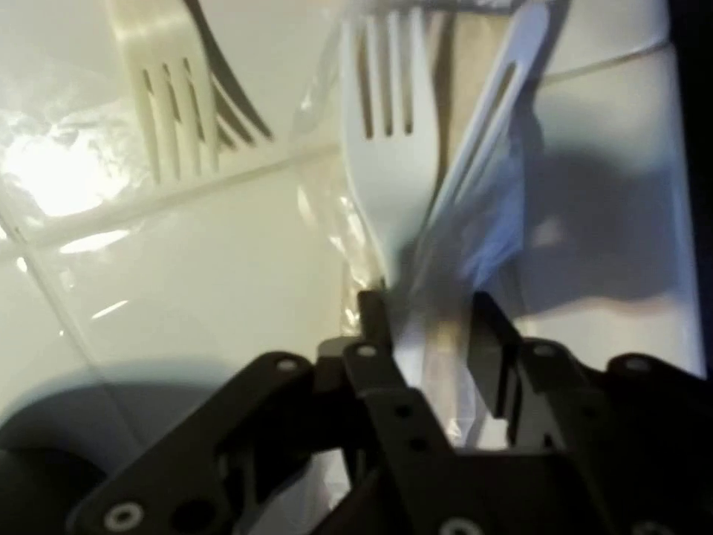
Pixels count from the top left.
the spot at 297,151 distance from the loose fork at pixel 166,82 = 4.5 cm
